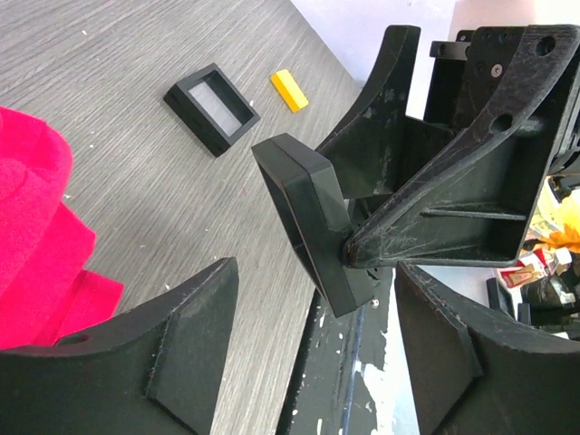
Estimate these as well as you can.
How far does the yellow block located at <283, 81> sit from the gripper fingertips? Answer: 37.9 centimetres
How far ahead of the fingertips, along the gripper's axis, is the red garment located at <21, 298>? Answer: 0.8 centimetres
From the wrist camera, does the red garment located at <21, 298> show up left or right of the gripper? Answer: left
